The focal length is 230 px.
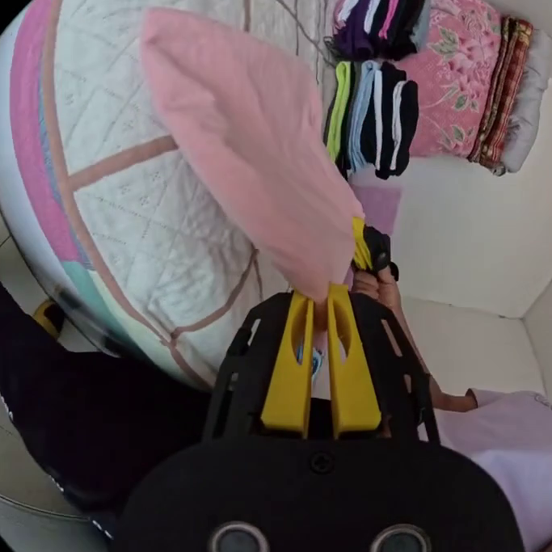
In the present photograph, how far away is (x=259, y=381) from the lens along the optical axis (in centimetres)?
7.3

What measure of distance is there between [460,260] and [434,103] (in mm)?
1415

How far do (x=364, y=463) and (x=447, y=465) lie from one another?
0.023 meters

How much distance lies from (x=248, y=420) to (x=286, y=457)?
19 mm

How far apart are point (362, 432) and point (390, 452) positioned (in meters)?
0.015

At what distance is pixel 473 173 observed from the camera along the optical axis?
3.503ft

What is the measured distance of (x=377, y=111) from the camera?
529mm

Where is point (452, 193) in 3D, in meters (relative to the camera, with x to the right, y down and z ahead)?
(1.208, -0.610, 1.232)

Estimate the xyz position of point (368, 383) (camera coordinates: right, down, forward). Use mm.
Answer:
(30, 36, 67)

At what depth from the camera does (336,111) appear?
1.939 ft

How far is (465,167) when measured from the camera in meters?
1.074

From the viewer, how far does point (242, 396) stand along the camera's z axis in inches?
2.69

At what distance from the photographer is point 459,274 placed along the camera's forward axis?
5.200 feet

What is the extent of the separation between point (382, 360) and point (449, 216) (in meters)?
1.836

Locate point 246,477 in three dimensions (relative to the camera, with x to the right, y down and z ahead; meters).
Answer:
(-0.009, 0.048, 0.042)

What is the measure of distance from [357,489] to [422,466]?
18 mm

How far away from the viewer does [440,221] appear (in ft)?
4.587

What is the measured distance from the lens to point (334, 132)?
64.5 cm
